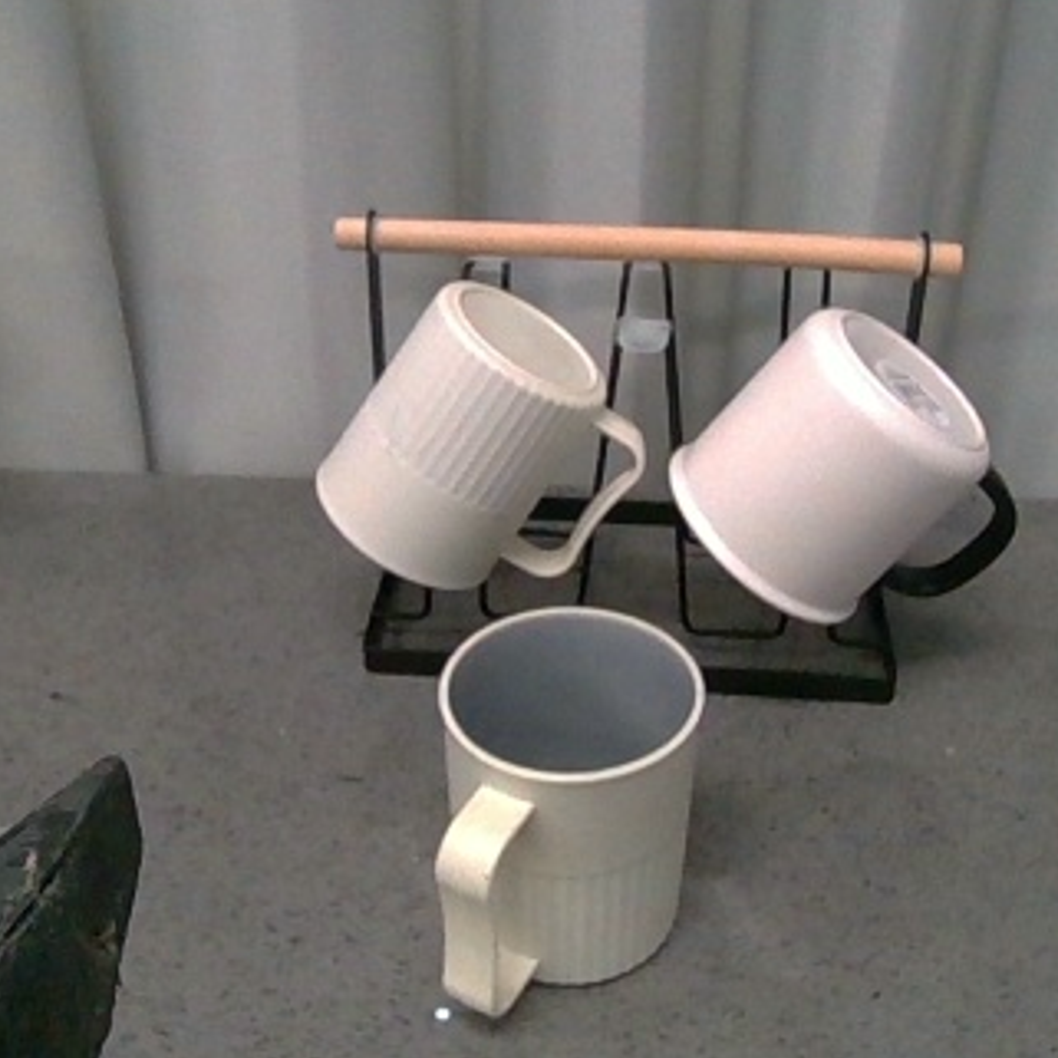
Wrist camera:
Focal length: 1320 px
Which is closer to where the photo was taken from, the cup or the rack? Answer in a sentence.
In this photo, of the cup and the rack, the one closer to the camera is the cup.

Tell me the actual length of the cup. No need to be exact. Answer in a sentence.
The true length of the cup, not its pixel size, is 12 centimetres.

Based on this photo, what's the distance between the cup at pixel (571, 799) and the rack at pixel (766, 664)? No need to be exact. Answer in a sentence.
The straight-line distance between the cup and the rack is 21 centimetres.

